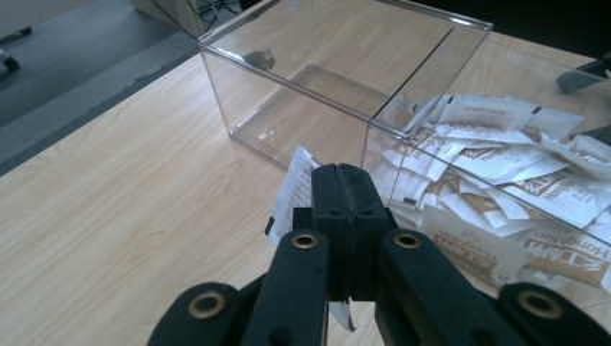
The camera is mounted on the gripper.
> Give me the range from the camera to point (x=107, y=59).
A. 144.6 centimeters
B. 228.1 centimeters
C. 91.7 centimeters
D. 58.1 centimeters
A
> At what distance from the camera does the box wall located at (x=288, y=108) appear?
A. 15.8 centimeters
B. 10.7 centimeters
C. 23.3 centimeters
C
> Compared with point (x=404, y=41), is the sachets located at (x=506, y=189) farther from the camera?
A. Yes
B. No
B
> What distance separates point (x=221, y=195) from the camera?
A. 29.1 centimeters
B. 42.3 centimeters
A
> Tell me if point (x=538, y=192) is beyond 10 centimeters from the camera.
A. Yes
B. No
A
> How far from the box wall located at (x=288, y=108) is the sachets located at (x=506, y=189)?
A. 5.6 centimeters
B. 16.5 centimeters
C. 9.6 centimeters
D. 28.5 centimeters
B
